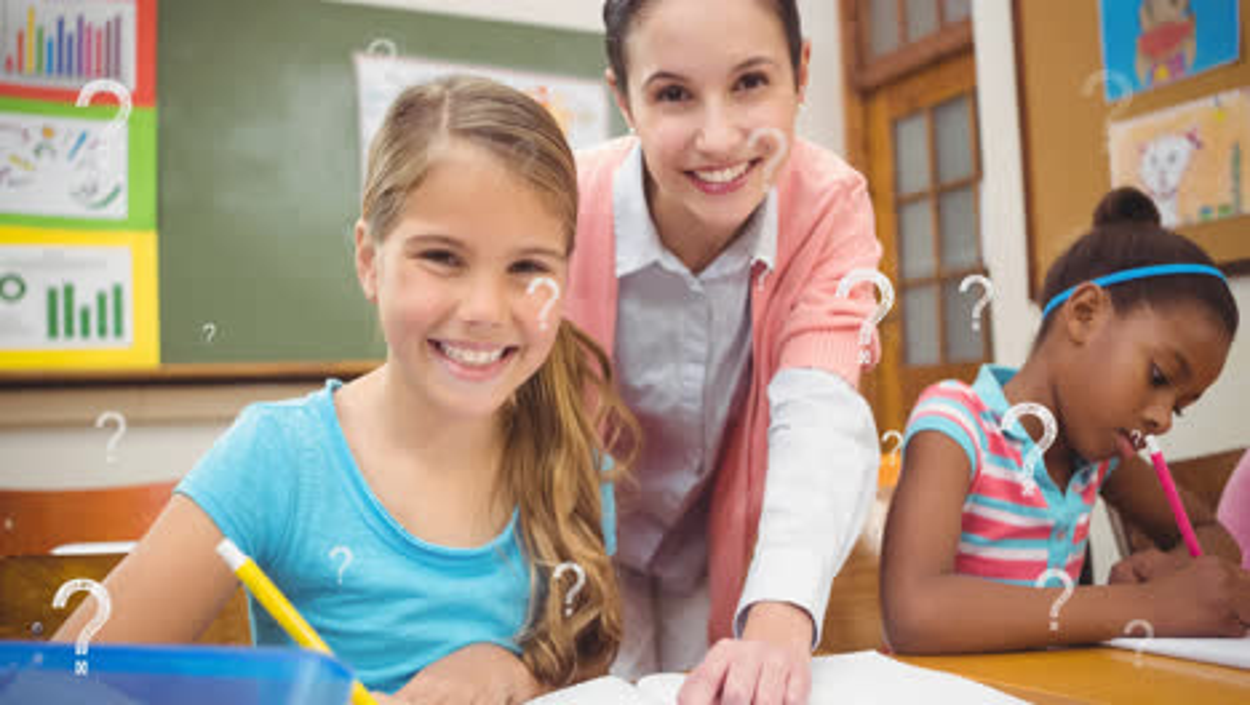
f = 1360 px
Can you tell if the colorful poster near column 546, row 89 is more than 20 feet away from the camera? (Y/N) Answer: N
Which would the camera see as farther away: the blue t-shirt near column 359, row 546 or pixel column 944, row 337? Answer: My answer is pixel column 944, row 337.
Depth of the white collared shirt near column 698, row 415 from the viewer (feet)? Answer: Somewhere near 4.0 feet.
